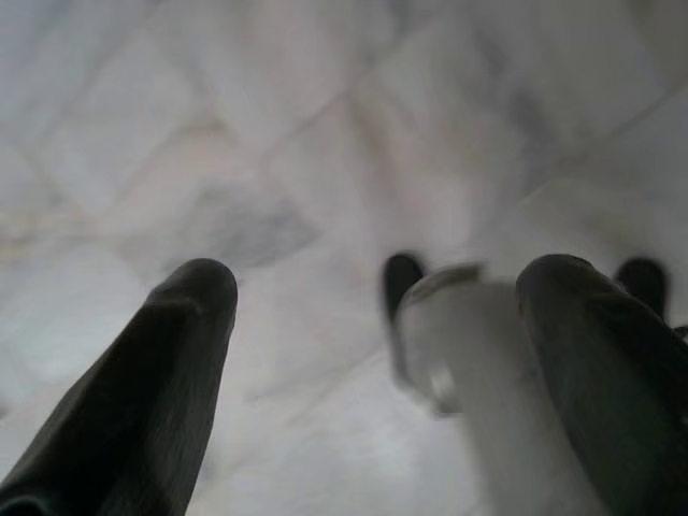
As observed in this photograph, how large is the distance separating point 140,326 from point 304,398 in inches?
22.80

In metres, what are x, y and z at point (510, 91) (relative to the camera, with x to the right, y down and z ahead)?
(0.213, -0.215, 0.577)

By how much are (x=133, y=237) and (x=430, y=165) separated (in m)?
0.43

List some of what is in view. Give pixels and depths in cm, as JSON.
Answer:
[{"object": "marble floor", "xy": [323, 141], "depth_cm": 59.6}]

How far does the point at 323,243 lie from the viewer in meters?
0.60

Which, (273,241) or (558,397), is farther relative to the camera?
(273,241)

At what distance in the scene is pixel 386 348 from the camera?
60.5 cm

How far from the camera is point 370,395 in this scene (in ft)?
2.00

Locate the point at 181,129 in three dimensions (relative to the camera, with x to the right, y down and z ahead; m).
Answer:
(-0.235, -0.176, 0.614)

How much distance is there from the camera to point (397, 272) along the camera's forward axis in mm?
469

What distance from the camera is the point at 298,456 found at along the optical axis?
62.1 cm

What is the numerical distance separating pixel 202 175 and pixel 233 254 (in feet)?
0.39

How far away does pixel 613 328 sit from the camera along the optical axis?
70 millimetres

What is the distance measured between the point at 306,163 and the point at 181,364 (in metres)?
0.55

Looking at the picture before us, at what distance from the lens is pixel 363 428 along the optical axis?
0.61 metres

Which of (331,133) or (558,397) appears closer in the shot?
(558,397)

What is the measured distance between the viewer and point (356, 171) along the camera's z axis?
0.59m
